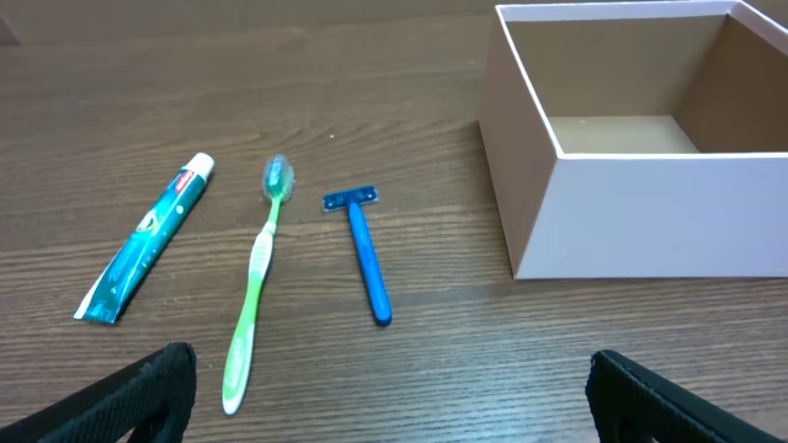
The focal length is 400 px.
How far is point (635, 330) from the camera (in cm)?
23.4
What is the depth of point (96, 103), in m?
0.422
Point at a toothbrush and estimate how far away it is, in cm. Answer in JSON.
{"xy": [277, 177], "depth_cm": 30.5}
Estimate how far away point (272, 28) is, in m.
0.542
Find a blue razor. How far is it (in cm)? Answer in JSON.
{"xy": [349, 198], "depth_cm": 30.6}
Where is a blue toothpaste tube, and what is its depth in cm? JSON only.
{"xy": [113, 288], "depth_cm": 25.0}
